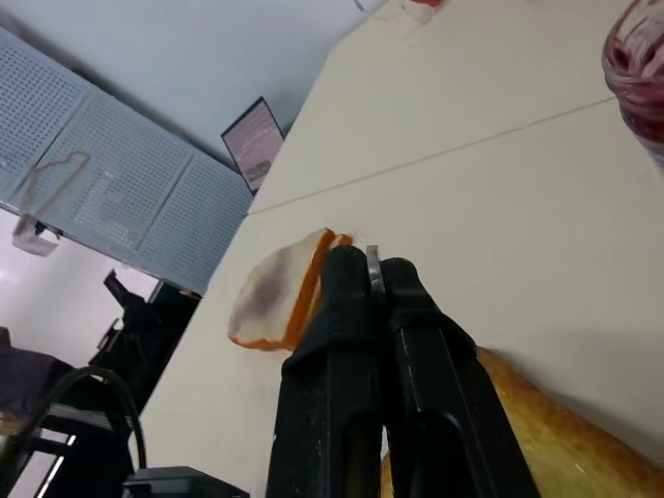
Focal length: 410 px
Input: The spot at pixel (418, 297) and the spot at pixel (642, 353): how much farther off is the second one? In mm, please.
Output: around 65 mm
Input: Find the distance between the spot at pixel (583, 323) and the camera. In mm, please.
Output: around 166 mm
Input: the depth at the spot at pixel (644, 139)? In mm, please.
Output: around 126 mm
